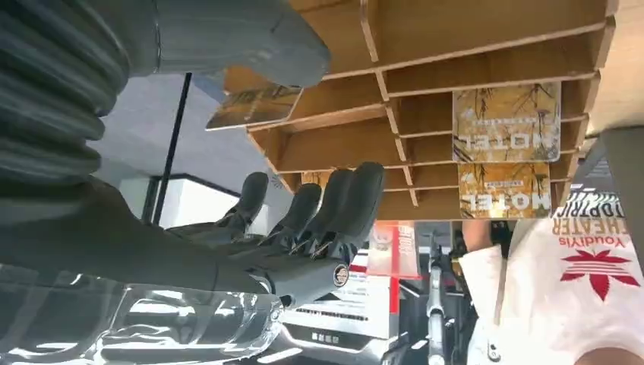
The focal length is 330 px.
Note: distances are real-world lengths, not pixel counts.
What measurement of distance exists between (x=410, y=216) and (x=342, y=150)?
0.077 m

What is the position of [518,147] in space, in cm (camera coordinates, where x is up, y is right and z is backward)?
(2.2, 11.1, -18.5)

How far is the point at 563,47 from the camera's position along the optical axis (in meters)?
0.169

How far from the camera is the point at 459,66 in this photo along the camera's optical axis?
0.181 metres

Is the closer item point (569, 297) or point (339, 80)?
point (339, 80)

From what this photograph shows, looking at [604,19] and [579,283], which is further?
[579,283]

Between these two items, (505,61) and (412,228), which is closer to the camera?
(505,61)

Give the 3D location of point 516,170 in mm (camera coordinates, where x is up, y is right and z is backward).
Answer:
(10, 129, -217)

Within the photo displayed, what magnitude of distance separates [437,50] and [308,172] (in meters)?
0.140

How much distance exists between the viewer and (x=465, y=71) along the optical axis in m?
0.179

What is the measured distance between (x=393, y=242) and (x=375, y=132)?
0.319 m

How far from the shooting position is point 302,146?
0.867 ft

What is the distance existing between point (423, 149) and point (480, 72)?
6.6 centimetres

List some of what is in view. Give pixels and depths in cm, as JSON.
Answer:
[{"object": "card", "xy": [255, 107], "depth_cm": 18.8}]

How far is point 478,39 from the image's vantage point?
159 millimetres

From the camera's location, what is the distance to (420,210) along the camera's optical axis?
0.861 feet

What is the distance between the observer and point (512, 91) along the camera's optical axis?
0.607ft

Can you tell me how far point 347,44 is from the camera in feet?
0.621
